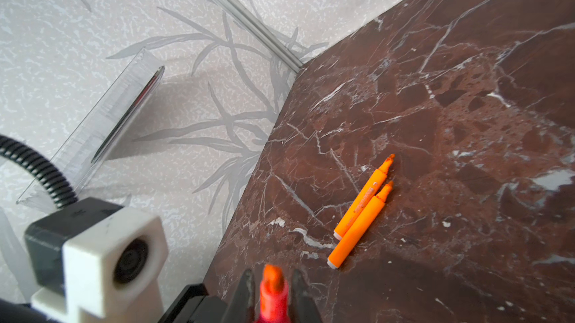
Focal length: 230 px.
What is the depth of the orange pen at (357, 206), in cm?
28.0
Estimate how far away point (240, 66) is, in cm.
71.6
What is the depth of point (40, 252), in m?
0.08
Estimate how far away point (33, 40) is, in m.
0.49
